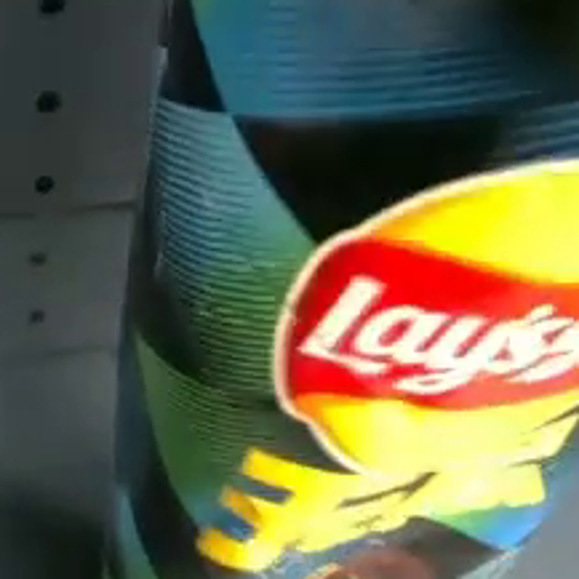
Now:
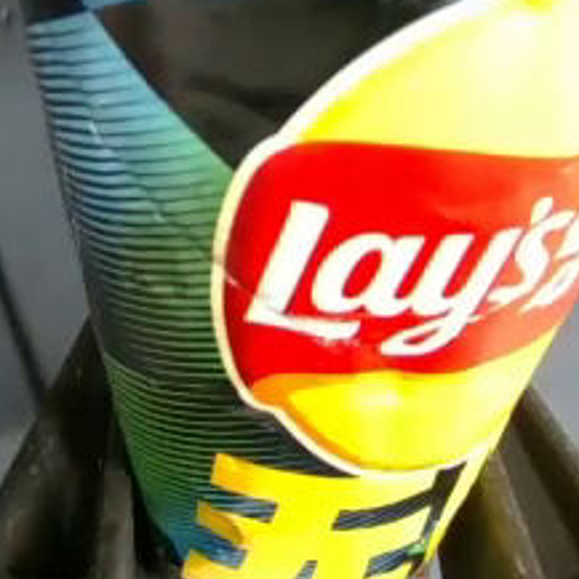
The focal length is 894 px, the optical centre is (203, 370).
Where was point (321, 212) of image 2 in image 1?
moved
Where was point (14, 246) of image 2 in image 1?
out of view
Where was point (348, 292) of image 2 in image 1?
moved
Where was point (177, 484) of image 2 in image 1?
on the gripper
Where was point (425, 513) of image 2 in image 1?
on the gripper
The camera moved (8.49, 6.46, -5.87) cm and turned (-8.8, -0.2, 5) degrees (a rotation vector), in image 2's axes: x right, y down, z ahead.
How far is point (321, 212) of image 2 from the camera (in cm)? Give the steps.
Same point in image 1: it moved, so can't triangulate
Depth: about 5.4 cm
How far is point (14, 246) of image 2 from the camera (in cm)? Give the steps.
Same point in image 1: out of view, so can't triangulate
Depth: about 30.4 cm
